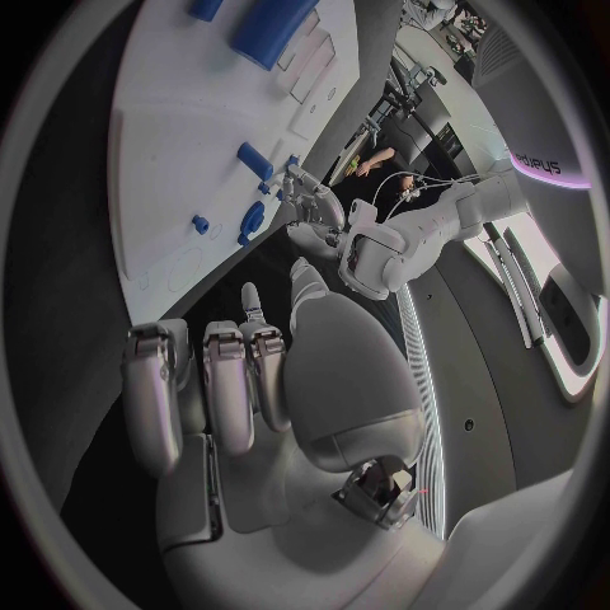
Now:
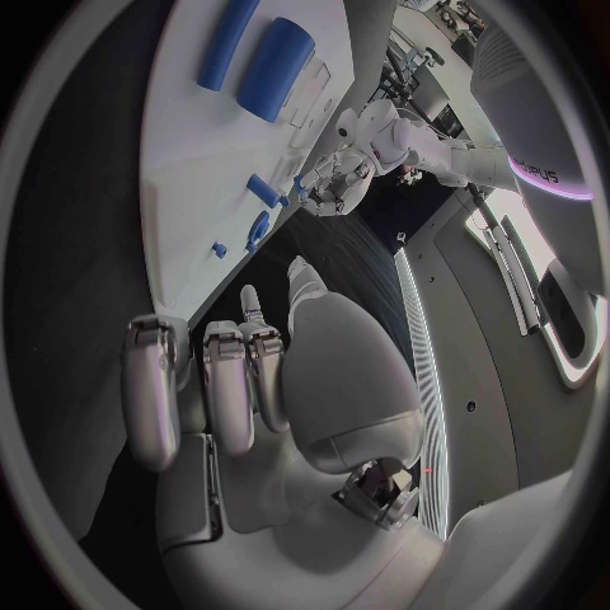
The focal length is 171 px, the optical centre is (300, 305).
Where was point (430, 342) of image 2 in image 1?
[427, 362]
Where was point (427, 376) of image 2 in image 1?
[424, 391]
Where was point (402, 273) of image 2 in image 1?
[399, 291]
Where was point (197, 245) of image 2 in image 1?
[175, 211]
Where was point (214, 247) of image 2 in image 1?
[194, 219]
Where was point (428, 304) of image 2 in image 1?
[425, 321]
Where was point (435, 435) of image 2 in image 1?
[431, 451]
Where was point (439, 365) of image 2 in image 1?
[436, 384]
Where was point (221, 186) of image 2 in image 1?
[206, 141]
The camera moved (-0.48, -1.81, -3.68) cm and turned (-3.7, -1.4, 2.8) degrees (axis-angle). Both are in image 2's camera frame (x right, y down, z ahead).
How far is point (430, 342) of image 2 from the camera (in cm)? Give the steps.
In image 1: (427, 362)
Lens distortion: too large to triangulate
Depth by eye ~ 150.0 cm
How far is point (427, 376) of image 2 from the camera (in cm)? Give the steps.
In image 1: (424, 391)
Lens distortion: too large to triangulate
Depth by eye ~ 131.5 cm
